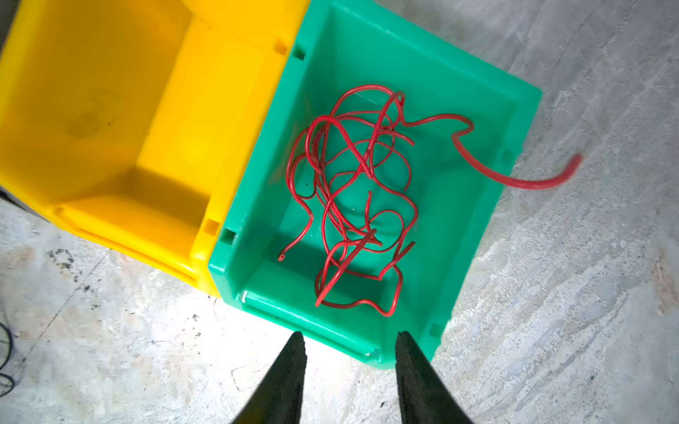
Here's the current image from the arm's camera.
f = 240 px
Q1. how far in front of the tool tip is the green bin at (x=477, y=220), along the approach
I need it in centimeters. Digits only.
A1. 4.1

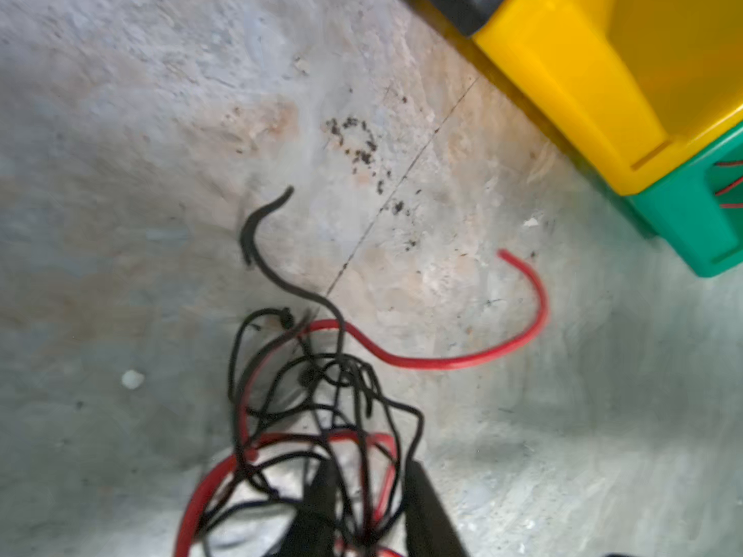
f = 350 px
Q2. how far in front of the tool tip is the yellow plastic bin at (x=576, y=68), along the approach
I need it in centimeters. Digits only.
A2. 8.8

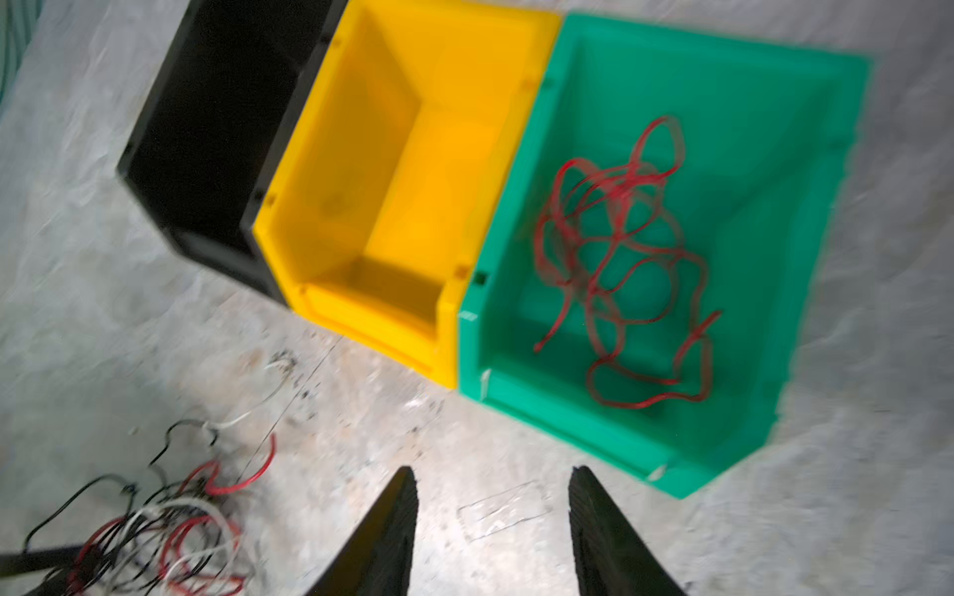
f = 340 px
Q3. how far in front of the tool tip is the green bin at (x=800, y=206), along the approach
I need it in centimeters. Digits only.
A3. 6.0

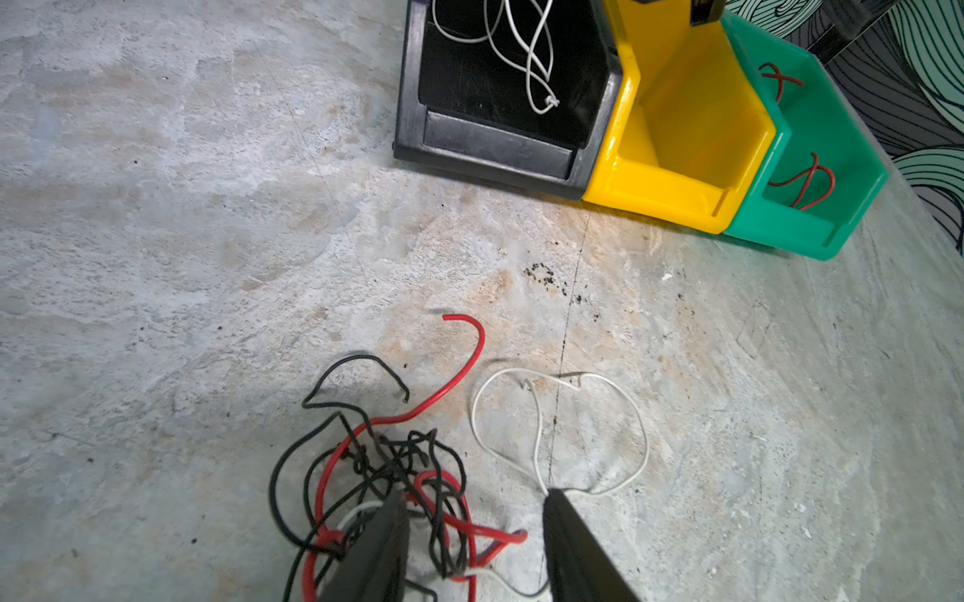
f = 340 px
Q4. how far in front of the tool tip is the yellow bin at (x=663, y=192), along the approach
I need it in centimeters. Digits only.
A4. 17.4

